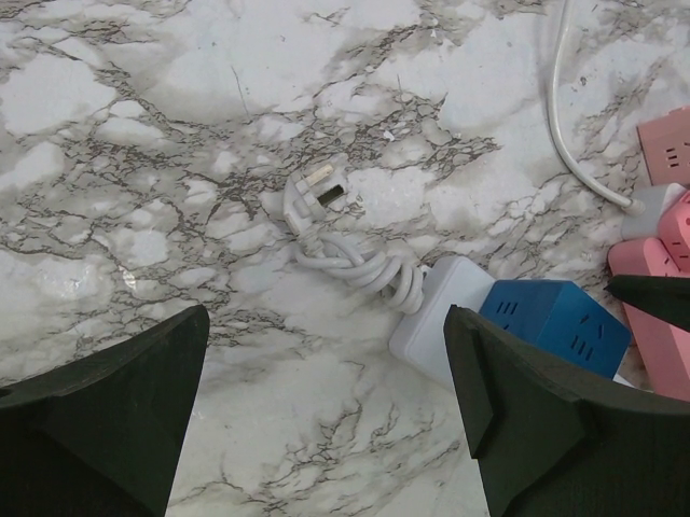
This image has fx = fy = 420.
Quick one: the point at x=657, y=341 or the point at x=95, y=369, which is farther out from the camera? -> point at x=657, y=341
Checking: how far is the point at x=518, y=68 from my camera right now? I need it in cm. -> 32.7
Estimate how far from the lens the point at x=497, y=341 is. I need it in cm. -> 10.7
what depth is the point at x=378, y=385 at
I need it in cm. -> 28.8
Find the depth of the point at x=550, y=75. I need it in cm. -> 33.6
